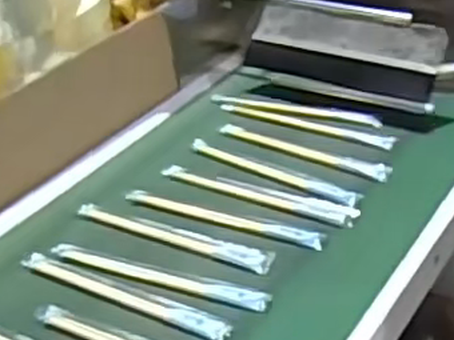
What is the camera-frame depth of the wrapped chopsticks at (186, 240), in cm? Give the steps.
Opposite edges: (77, 213), (271, 265)
Actual size across the view ≈ 19.8 cm
Size in the image = sqrt((271 - 77)^2 + (265 - 213)^2) = 201 px
Focal length ≈ 800 px
Distance = focal length * actual size / size in the image = 800 * 19.8 / 201 = 78.8 cm
